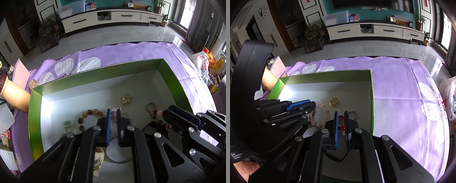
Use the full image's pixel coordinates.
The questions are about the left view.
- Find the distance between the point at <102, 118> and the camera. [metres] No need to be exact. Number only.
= 0.10
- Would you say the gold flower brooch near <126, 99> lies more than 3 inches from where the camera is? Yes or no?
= yes
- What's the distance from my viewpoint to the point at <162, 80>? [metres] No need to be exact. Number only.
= 0.16
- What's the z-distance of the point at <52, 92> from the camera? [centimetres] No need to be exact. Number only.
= 15
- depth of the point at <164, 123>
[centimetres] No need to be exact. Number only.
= 14
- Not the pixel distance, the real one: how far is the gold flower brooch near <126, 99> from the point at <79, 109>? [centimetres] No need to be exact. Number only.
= 10
